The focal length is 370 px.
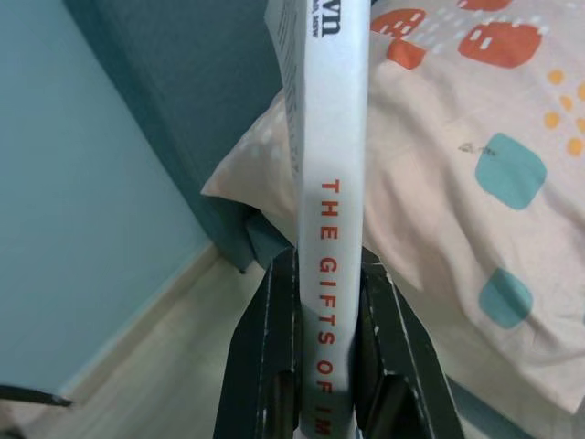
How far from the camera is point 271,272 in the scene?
0.268 ft

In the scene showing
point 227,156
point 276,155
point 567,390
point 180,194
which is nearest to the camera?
point 567,390

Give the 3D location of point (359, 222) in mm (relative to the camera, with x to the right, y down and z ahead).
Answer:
(11, 1, 70)

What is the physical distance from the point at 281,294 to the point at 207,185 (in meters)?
0.515

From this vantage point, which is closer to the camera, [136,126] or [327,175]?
[327,175]

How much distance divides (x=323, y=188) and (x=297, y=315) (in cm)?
2.5

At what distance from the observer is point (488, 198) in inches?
11.58

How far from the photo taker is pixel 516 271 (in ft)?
0.932

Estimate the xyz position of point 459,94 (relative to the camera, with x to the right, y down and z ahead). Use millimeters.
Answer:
(138, -106, 329)

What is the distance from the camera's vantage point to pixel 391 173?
332mm

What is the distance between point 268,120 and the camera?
0.452 meters

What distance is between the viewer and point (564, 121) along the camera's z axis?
30.4cm

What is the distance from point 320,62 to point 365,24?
0.010 meters

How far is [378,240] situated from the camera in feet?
1.163

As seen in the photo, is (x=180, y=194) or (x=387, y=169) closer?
(x=387, y=169)

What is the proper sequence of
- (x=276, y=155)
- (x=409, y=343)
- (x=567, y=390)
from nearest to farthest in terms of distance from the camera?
(x=409, y=343), (x=567, y=390), (x=276, y=155)

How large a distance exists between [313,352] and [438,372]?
0.91 inches

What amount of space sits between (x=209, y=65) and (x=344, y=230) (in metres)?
0.422

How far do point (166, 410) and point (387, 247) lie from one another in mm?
657

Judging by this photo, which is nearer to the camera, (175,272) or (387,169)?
(387,169)

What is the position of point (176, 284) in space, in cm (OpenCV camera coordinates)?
(-26.0, 14.3, 78.8)

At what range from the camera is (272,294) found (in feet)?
0.247

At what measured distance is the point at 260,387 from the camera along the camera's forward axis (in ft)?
0.199
